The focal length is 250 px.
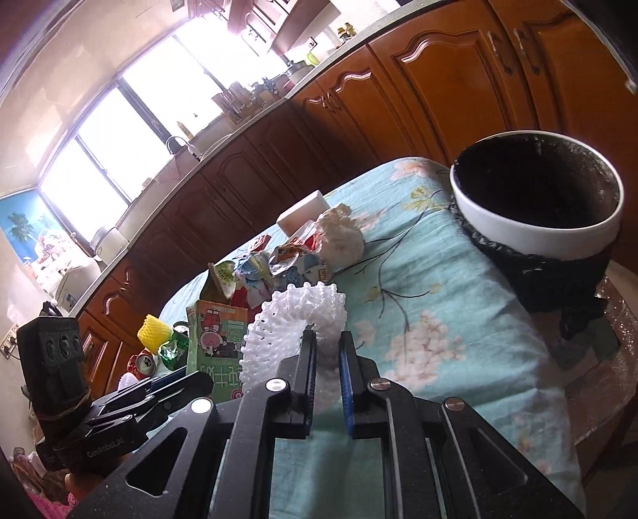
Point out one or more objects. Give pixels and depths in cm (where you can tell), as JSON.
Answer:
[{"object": "yellow net", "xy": [153, 333]}, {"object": "red can", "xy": [143, 365], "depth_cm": 40.2}, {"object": "white foam net", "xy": [296, 323]}]

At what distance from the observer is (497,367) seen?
0.114 meters

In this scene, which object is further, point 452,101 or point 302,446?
point 452,101

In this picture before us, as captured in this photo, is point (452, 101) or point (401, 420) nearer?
point (401, 420)

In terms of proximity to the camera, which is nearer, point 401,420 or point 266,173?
point 401,420

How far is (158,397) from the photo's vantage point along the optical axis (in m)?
0.108

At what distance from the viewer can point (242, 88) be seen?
132.4 cm

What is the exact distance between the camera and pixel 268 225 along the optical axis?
148.2cm

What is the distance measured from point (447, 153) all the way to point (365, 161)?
0.566 meters

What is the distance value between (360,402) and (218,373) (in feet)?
0.416

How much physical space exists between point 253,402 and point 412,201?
268mm

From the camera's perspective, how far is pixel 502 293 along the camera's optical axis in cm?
14.5

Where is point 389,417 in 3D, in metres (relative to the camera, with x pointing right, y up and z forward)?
(0.020, -0.043, 0.064)

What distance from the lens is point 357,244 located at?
0.262 m

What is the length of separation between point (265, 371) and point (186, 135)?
76.73 inches

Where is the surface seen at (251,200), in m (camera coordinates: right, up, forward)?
(-0.440, 0.438, 1.383)

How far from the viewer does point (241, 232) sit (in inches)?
56.43

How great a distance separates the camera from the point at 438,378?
133 mm
